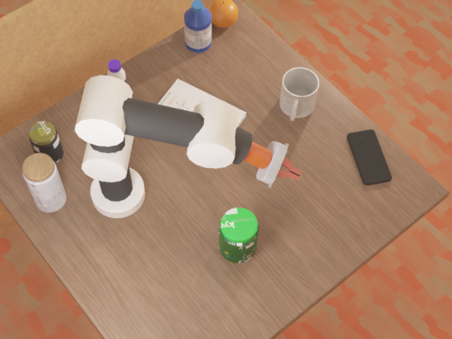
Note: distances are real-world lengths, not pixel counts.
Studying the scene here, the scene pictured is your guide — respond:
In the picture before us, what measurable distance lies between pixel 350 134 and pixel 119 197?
0.58 metres

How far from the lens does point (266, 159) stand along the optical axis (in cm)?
148.6

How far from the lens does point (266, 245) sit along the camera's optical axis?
1641 millimetres

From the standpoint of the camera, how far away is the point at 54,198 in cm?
162.5

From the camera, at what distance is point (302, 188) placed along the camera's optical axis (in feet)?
5.63

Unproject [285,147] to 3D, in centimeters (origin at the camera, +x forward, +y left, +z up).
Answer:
(150.3, -12.2, 4.5)

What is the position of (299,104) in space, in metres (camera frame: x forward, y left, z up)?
(1.769, -0.176, 0.155)

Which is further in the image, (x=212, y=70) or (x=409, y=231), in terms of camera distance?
(x=409, y=231)

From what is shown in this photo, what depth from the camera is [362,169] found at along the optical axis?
68.35 inches

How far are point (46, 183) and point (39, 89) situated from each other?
55.3cm

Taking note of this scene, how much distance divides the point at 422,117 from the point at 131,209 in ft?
4.79

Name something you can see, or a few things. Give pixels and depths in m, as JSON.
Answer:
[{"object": "mug", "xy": [300, 87], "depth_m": 1.848}]

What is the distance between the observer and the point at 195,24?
182.8 centimetres

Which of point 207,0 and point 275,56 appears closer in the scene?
point 275,56

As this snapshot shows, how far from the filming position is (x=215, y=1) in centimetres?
191.9

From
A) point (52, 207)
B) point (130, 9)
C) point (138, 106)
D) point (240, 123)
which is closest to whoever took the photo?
point (138, 106)

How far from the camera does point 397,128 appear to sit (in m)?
2.70

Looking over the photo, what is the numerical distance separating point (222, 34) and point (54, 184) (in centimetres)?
64.4
